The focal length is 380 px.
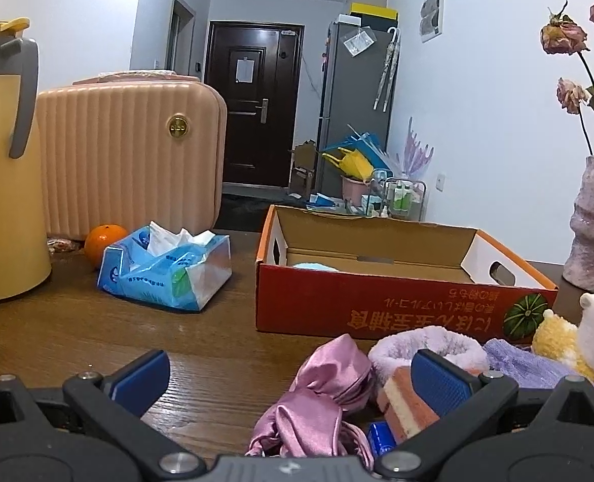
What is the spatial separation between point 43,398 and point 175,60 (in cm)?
418.9

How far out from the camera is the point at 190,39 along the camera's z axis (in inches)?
142.23

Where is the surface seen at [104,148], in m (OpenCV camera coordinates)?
(-0.259, -0.128, 0.454)

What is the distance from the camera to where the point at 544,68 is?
38.46 inches

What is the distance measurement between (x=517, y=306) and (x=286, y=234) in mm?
333

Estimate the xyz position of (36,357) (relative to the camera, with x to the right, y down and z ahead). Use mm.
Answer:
(-227, 98, 262)

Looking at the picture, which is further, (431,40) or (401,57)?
(401,57)

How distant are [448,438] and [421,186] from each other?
6.908 feet

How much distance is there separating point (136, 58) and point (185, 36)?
144.9 centimetres

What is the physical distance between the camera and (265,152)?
473.4 cm

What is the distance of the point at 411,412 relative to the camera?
0.617 feet

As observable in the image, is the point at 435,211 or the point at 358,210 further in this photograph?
the point at 358,210

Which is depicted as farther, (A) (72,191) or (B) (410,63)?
(B) (410,63)

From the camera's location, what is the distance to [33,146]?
337mm

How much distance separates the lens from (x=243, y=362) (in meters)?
0.31

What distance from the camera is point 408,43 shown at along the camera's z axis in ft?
8.18

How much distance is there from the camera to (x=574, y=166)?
86.1cm
